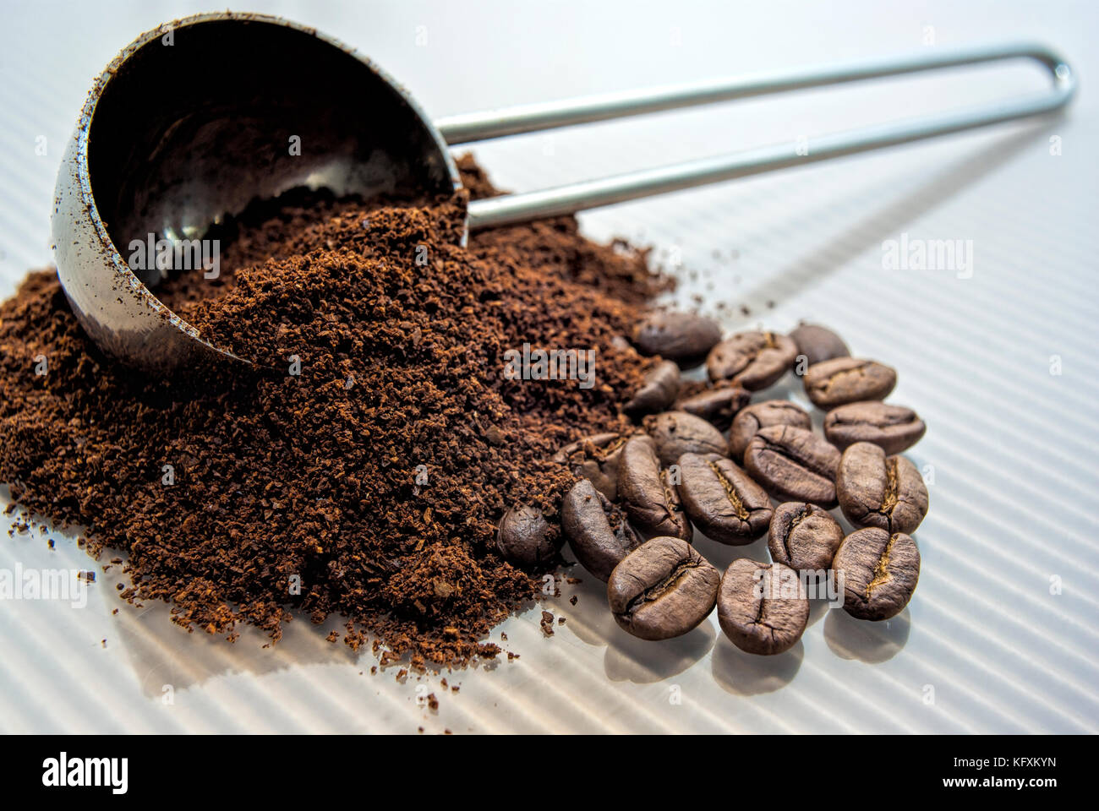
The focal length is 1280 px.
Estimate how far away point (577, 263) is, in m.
0.176
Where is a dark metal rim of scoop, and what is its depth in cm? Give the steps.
Pixel: (95, 236)
Opposite edges: (73, 304), (350, 47)
Size in the image = sqrt((350 - 73)**2 + (304 - 47)**2) = 378 px
Real size ~ 4.1 cm
Distance = focal length * real size / size in the image = 1280 * 4.1 / 378 = 13.9 cm
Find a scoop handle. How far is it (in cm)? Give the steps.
Pixel: (747, 157)
Opposite edges: (449, 139), (1073, 78)
Size in the image = sqrt((1073 - 449)**2 + (139 - 78)**2) = 627 px
Real size ~ 8.6 cm
Distance = focal length * real size / size in the image = 1280 * 8.6 / 627 = 17.6 cm
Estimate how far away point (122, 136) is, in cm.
14.5
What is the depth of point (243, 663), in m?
0.132
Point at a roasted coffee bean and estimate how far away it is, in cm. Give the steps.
Pixel: (662, 589)
Opposite edges: (611, 610), (714, 568)
Size in the image = sqrt((714 - 611)**2 + (610 - 568)**2) = 111 px
Real size ~ 1.2 cm
Distance = focal length * real size / size in the image = 1280 * 1.2 / 111 = 13.8 cm
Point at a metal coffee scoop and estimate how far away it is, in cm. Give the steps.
Pixel: (369, 143)
Opposite edges: (61, 182), (1068, 73)
Size in the image = sqrt((1068 - 61)**2 + (182 - 73)**2) = 1013 px
Real size ~ 12.3 cm
Distance = focal length * real size / size in the image = 1280 * 12.3 / 1013 = 15.5 cm
